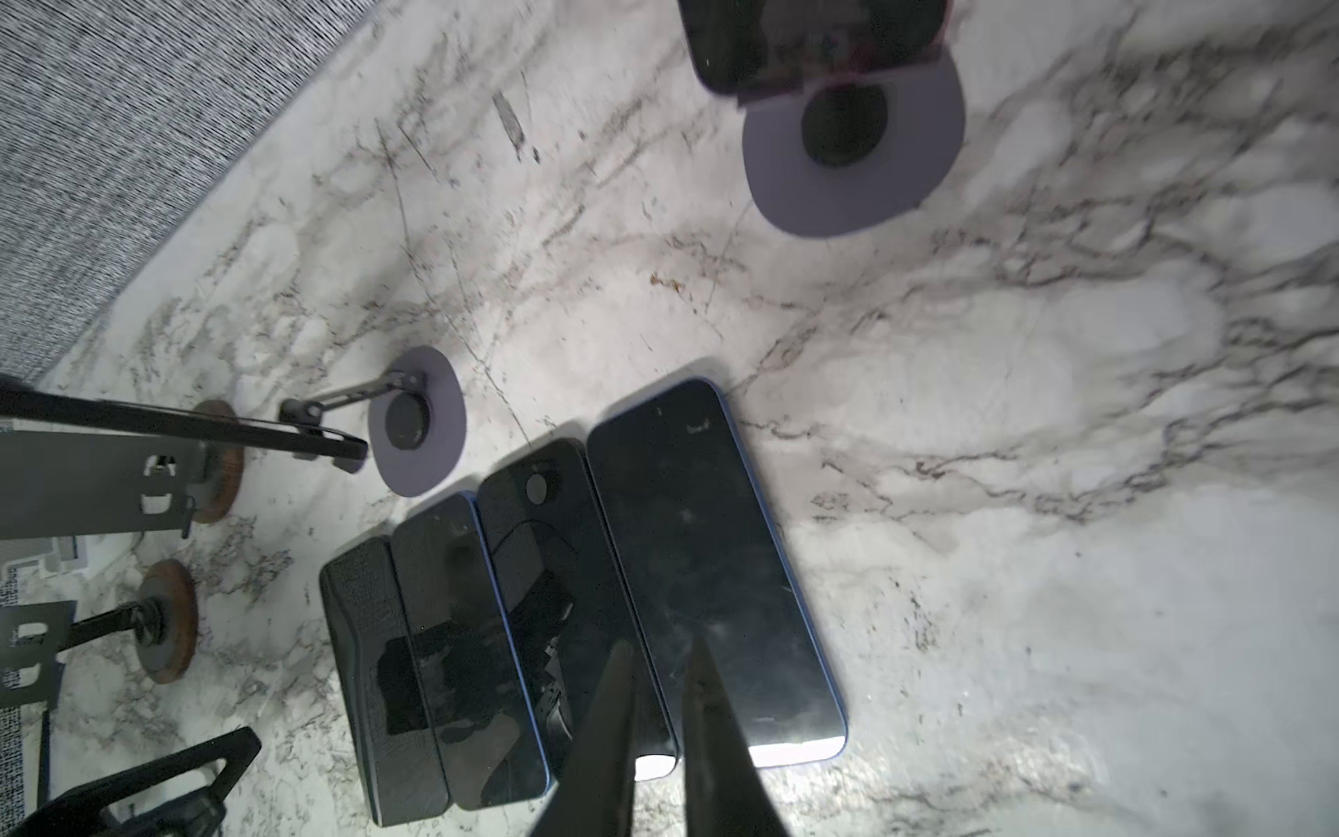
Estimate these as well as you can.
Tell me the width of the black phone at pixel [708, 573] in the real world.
6.9 cm
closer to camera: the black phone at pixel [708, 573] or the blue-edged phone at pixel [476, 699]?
The black phone
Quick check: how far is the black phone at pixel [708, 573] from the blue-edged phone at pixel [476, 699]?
14.7 cm
